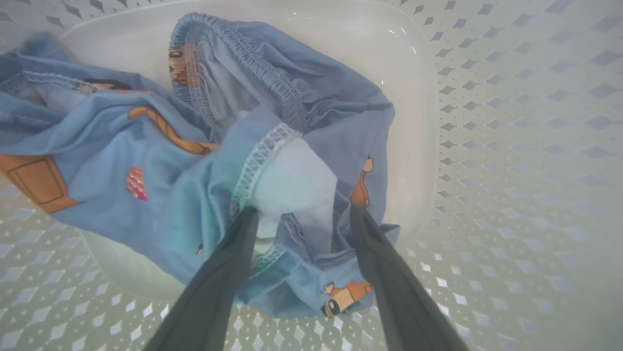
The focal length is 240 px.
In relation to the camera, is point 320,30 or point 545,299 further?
point 320,30

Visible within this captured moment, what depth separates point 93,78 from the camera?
0.120m

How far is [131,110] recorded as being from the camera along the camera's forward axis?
108 mm

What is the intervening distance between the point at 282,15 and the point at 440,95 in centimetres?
11.3

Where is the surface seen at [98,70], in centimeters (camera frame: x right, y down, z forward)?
(-11.4, -6.4, 12.1)

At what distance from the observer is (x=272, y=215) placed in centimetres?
9.7

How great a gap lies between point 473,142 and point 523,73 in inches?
1.73

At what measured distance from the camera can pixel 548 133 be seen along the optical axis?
10.7 cm

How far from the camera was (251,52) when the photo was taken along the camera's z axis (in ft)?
0.421

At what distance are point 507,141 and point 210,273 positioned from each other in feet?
0.511

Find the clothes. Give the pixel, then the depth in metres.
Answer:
(145, 161), 0.101 metres

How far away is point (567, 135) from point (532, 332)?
0.092 m

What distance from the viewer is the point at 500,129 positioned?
128mm

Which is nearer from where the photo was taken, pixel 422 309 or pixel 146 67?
pixel 422 309

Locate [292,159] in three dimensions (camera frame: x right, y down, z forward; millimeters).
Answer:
(-7, -11, 88)

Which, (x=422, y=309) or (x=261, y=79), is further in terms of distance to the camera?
(x=261, y=79)

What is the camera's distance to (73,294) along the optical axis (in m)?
0.129

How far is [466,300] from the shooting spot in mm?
134
